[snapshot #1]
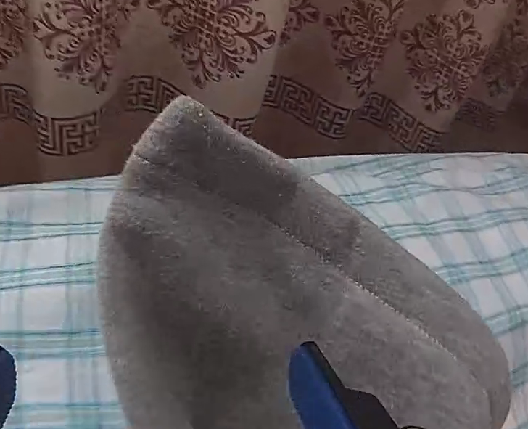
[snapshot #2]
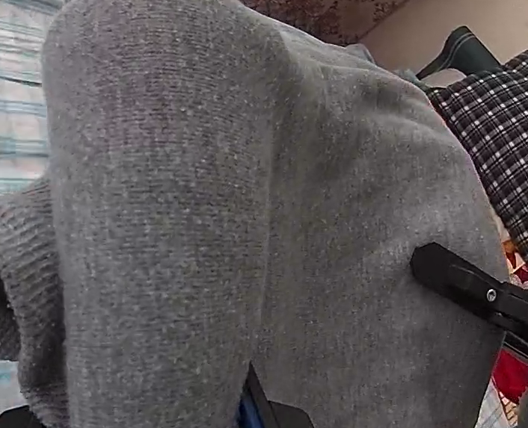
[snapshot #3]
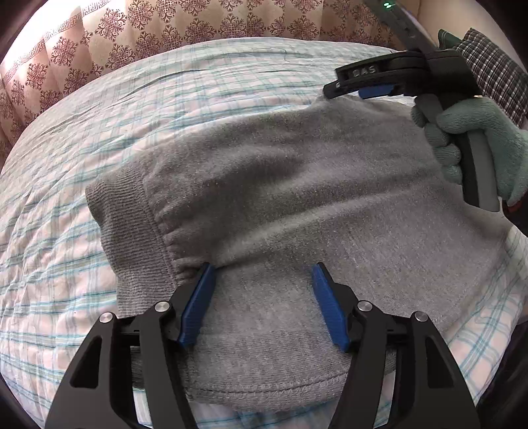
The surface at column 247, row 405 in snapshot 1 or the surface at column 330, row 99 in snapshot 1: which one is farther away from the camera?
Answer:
the surface at column 330, row 99 in snapshot 1
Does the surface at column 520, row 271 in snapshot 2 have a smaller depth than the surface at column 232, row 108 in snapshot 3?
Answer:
no
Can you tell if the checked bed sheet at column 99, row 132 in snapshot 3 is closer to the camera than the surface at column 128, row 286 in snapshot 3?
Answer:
no
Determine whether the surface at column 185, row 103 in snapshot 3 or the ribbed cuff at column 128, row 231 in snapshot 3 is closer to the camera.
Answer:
the ribbed cuff at column 128, row 231 in snapshot 3
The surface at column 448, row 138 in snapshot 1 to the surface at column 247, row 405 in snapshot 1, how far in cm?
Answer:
62.6 cm
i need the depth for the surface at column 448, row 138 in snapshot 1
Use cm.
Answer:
65.9 cm
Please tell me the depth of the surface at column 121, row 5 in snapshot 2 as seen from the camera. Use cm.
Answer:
9.1 cm
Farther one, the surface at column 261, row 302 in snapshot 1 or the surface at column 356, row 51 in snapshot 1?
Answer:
the surface at column 356, row 51 in snapshot 1
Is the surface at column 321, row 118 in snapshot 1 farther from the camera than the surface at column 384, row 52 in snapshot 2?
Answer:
no
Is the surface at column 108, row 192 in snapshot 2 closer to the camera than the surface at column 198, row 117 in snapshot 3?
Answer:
yes
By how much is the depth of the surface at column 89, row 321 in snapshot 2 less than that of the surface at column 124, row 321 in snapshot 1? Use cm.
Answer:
4.4 cm
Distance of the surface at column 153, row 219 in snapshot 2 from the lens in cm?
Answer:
8.6 cm
